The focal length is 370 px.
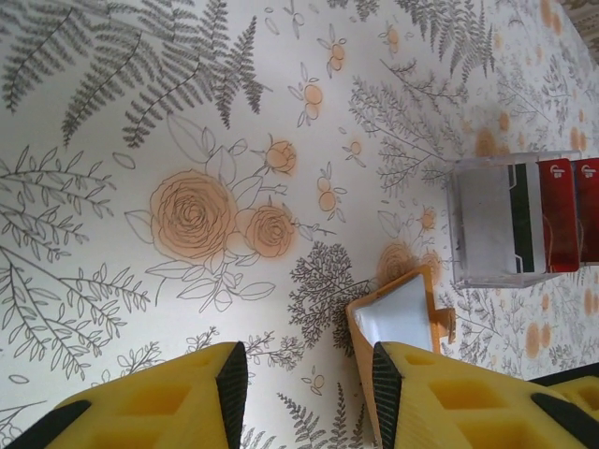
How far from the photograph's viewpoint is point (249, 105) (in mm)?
181

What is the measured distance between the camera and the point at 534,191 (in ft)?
0.92

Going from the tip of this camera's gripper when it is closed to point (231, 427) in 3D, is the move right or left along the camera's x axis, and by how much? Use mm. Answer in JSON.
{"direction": "left", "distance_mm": 17}

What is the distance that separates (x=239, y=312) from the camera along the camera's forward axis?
175 mm

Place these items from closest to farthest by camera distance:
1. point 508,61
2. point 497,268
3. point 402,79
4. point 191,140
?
point 191,140, point 402,79, point 497,268, point 508,61

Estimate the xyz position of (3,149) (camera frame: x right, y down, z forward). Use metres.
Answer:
(-0.100, -0.025, 0.121)

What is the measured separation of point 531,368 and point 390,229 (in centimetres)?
28.7

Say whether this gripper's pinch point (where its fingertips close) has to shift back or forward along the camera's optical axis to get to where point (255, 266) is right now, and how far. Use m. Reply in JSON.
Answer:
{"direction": "forward", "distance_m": 0.088}

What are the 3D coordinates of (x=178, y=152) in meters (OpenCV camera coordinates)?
(-0.054, -0.031, 0.158)

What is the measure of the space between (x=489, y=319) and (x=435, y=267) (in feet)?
0.34

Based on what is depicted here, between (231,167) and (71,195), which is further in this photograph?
(231,167)

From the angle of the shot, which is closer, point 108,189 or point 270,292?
point 108,189

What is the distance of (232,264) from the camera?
17.3 cm

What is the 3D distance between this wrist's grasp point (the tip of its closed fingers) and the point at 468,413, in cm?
4.3

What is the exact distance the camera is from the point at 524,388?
0.214 feet

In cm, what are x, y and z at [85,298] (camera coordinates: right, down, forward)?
(-8.1, 2.8, 13.5)

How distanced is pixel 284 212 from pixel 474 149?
22.0 cm

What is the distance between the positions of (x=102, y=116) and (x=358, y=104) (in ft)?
0.49

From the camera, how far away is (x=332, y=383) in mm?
211

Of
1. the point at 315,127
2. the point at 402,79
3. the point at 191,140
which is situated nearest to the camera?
the point at 191,140

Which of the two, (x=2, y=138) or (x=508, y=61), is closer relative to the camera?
(x=2, y=138)

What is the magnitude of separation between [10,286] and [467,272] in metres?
0.29

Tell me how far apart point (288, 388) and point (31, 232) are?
0.453ft

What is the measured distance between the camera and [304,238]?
20.1 centimetres

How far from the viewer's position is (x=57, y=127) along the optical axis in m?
0.13

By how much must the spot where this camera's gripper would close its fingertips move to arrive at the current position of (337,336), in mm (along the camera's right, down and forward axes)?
(19, 31, 121)

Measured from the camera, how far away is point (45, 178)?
0.13 m
